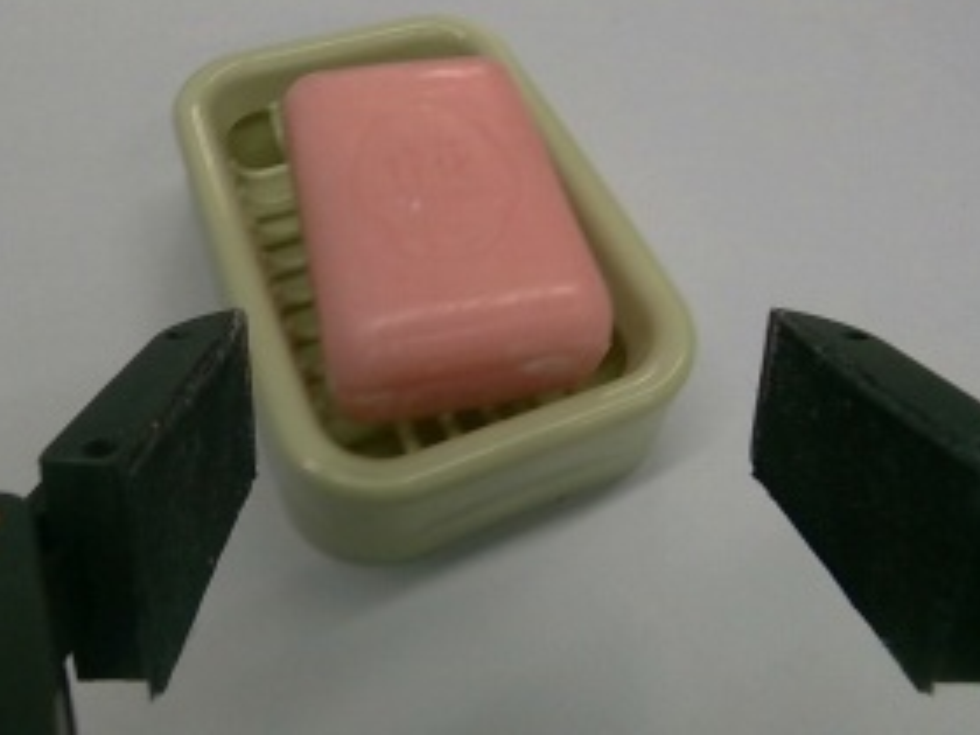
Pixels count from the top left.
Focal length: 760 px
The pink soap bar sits 5.4 inches from the camera.
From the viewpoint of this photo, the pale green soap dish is 5.1 inches away.
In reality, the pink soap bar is 2.0 inches wide.
